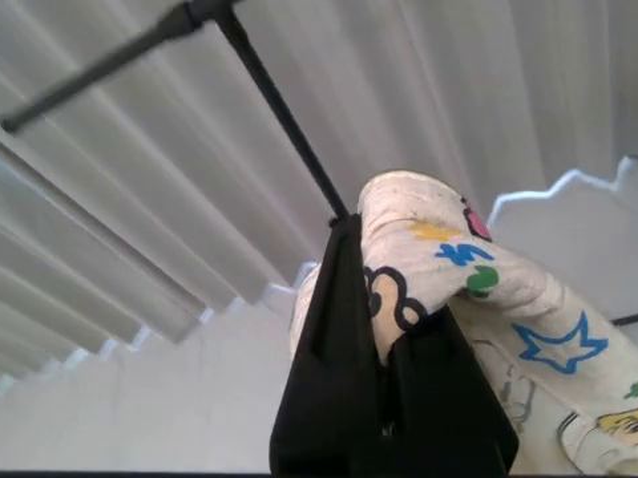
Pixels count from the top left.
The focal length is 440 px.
Camera-wise, the point at (21, 284) or the point at (99, 384), which is closer? Answer in a sentence.
Answer:
The nearer one is the point at (21, 284).
Camera-wise, the point at (12, 296) or the point at (130, 24), which is closer? Answer in a sentence.
Answer:
The nearer one is the point at (130, 24).
Camera-wise, the point at (269, 195) or the point at (8, 304), which is closer? Answer in a sentence.
Answer:
The nearer one is the point at (269, 195).
What's the distance between the point at (269, 195) and the point at (8, 304)? Answer in a sentence.
Answer:
They're about 1.17 meters apart.
The point at (84, 259) — depth? Answer in a sentence.
Answer:
I'd estimate 1.57 meters.
distance the point at (21, 284) and the point at (130, 24)
Answer in a sentence.
Answer:
It comes to 1.14 meters.
Give me the direct distance from the point at (12, 296) to the point at (84, 259). Tell me briefly.
Answer:
Close to 0.41 meters.
